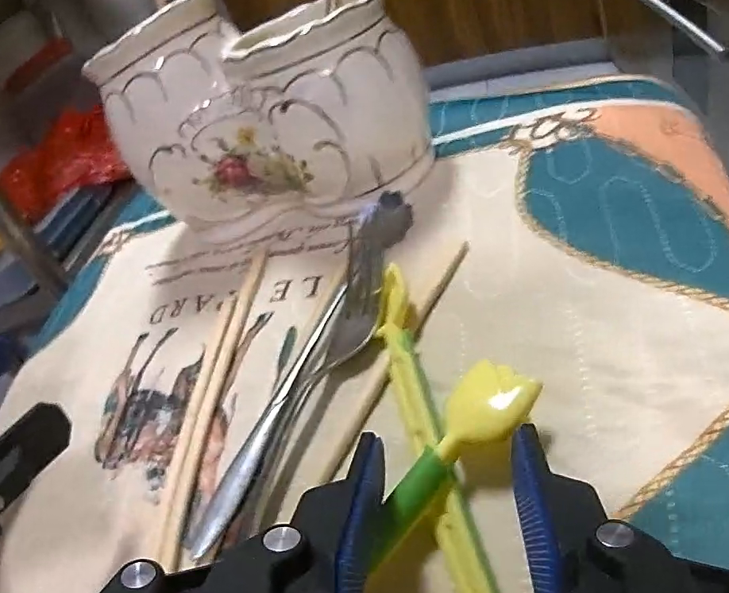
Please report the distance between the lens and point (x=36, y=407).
5.2 in.
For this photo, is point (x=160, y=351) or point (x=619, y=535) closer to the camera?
Point (x=619, y=535).
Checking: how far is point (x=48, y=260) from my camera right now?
19.0 in.
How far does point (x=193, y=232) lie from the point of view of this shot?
11.8 in.
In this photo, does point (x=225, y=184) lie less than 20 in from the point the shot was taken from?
Yes.
